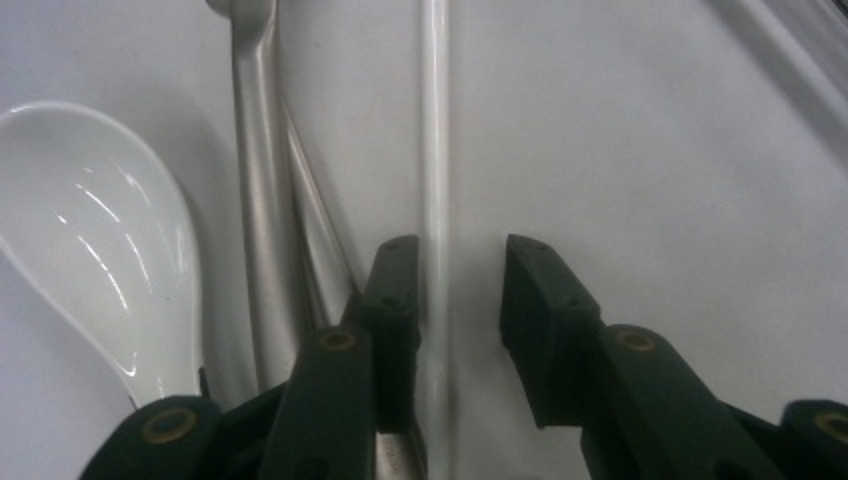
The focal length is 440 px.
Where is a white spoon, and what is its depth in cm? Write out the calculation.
Pixel: (95, 223)
Edge pixels: (96, 113), (102, 355)
Apparent span = sqrt((102 - 96)**2 + (355 - 113)**2) = 242 px
Physical span ~ 5.6 cm
Distance = focal length * physical span / apparent span = 440 * 5.6 / 242 = 10.2 cm
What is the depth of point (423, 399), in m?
0.111
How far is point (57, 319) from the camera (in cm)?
11.5
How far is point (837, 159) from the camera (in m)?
0.110
